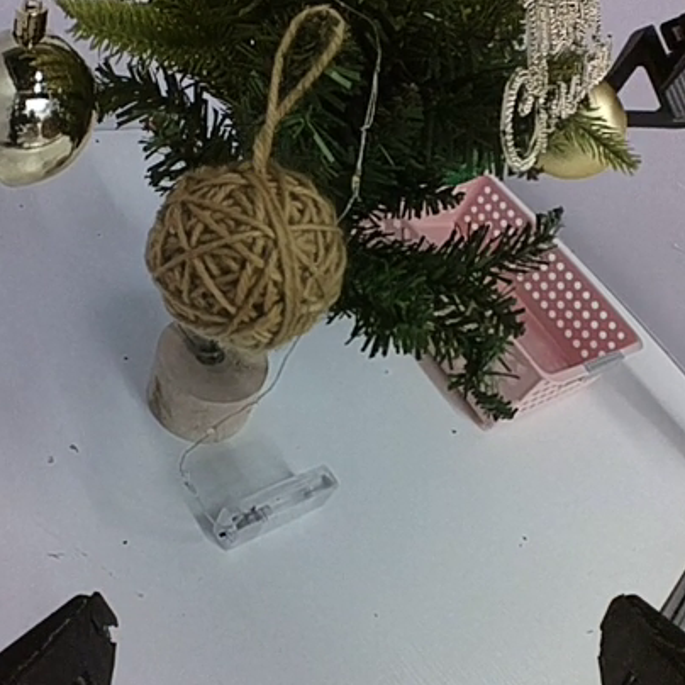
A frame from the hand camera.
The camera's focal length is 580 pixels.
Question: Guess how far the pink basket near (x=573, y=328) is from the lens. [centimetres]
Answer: 61.4

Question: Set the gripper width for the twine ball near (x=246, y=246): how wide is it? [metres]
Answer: 0.054

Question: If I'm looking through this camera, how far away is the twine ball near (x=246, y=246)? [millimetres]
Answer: 138

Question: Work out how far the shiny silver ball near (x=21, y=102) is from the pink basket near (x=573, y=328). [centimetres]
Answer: 58.0

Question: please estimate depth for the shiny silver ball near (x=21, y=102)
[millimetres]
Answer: 152

